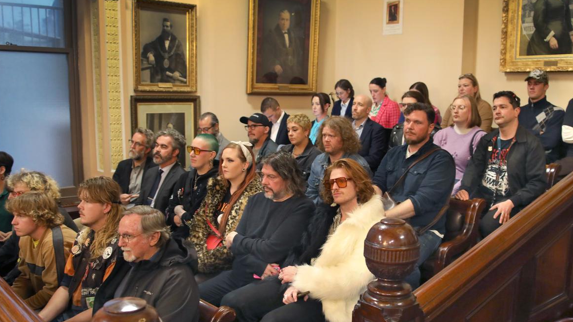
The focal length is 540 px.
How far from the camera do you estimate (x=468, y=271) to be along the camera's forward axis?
2084 mm

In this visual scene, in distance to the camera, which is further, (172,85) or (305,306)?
(172,85)

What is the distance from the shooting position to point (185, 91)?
7296 mm

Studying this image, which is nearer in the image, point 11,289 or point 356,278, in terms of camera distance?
point 11,289

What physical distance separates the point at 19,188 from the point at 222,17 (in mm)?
3984

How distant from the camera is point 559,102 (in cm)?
620

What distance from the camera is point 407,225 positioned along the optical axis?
5.89 feet

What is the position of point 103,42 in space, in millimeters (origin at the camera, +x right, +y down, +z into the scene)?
(-2198, -1430, 6558)

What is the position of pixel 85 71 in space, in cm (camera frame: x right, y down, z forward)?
(-255, -114, 693)

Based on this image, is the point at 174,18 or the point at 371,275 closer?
the point at 371,275

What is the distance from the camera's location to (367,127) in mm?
5594

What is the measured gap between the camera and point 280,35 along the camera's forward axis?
7.94 metres

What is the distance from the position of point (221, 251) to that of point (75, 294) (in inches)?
37.6

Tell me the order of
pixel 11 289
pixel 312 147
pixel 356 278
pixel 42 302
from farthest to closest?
pixel 312 147
pixel 42 302
pixel 356 278
pixel 11 289

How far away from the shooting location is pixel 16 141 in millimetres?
6760

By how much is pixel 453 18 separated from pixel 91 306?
5655 mm

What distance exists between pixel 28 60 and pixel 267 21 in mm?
3182

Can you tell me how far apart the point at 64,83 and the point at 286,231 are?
4904 millimetres

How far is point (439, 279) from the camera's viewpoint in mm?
2022

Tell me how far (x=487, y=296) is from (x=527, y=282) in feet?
1.22

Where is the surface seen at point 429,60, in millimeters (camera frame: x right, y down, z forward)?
(1903, -1345, 7239)

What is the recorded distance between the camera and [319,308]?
9.82ft

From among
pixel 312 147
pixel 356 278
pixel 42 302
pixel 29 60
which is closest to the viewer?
pixel 356 278
